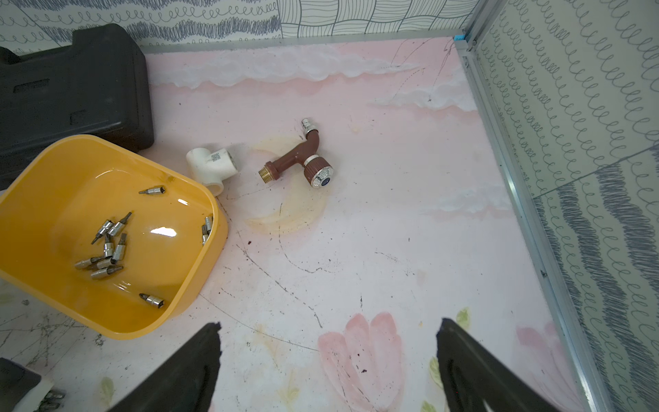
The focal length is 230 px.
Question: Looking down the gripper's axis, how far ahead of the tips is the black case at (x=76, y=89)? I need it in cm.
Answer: 27.6 centimetres

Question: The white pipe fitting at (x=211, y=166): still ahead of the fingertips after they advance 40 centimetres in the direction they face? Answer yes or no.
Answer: no

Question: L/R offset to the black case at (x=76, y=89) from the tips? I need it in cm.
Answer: 34.2 centimetres left

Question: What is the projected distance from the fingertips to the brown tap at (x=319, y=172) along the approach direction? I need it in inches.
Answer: 9.2 inches

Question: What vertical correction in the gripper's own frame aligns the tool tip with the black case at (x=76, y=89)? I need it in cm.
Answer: 7.5 centimetres up

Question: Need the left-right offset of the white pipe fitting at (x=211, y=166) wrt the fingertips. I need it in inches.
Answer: 6.2 inches left

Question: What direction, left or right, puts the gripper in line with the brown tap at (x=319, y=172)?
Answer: left

